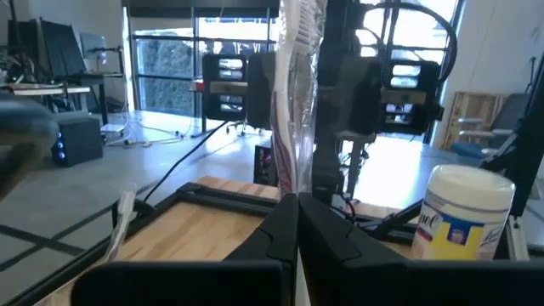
- the pink-bristled wrapped toothbrush at (293, 102) → the spot at pixel (397, 219) length: 1.8 ft
- measured depth of the spot at pixel (397, 219): 1.9 ft
- sensor-to-pink-bristled wrapped toothbrush at (293, 102) distance: 0.4 ft
